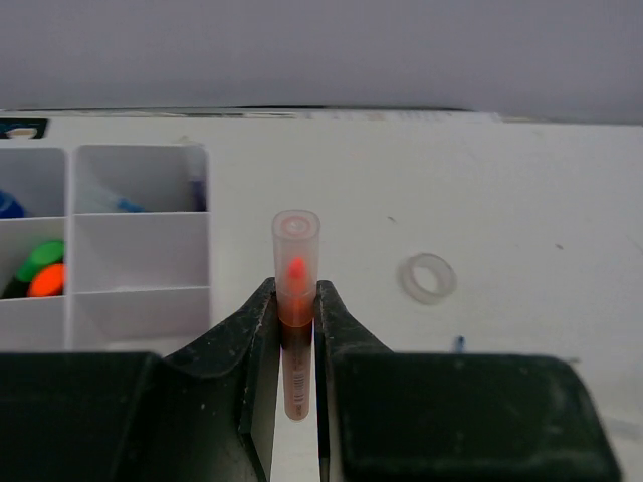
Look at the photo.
- How much farther than the green-capped highlighter at [41, 259] is point [419, 260] from the camera?
- ~0.154 m
- Work out whether point [252, 384] or point [204, 160] is the more distant one.
- Point [204, 160]
- Checking: how far is point [416, 384] from my camera right now?
- ~0.032 m
